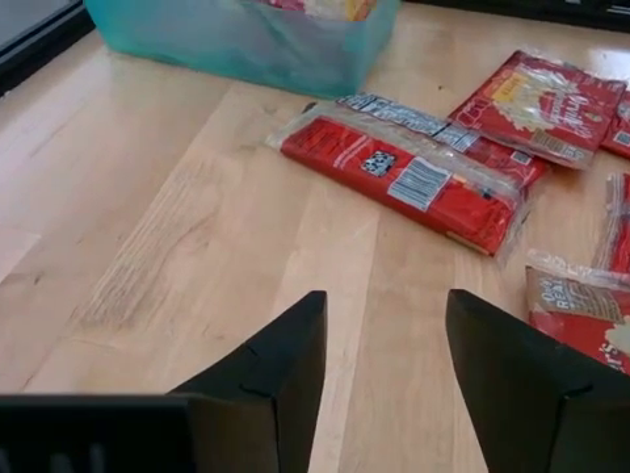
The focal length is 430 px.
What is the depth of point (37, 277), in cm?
21.9
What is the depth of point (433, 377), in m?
0.200
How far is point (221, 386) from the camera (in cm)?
6.1
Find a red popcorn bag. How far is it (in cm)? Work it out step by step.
Location: (542, 107)
Opposite edges: (483, 85), (607, 128)
Apparent size = √((607 - 483)² + (128 - 85)²) = 131 px
Real size ≈ 10.3 cm
Distance from the camera = focal length × real size / apparent size = 430 × 10.3 / 131 = 33.8 cm
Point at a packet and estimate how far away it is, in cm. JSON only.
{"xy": [407, 171], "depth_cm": 27.7}
